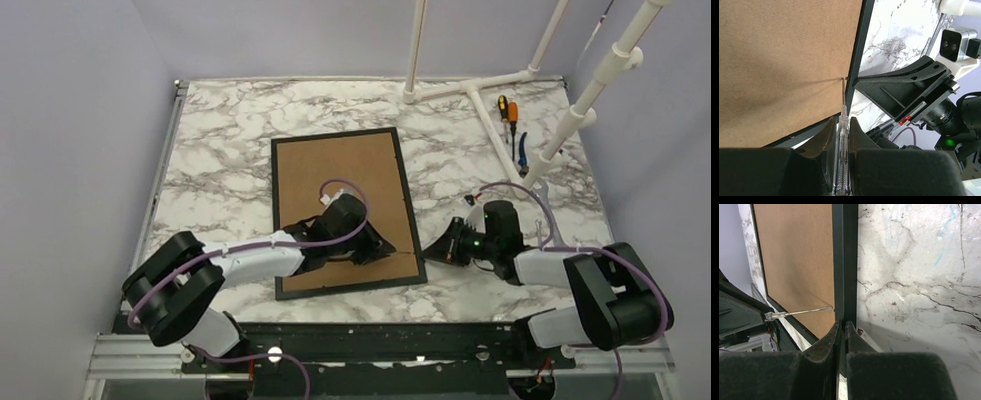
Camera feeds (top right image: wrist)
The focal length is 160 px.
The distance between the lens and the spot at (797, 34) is 13.3 cm.
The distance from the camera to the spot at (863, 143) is 8.3 cm.
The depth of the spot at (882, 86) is 22.3 cm.
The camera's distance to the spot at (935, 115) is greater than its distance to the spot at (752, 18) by 14.1 cm.
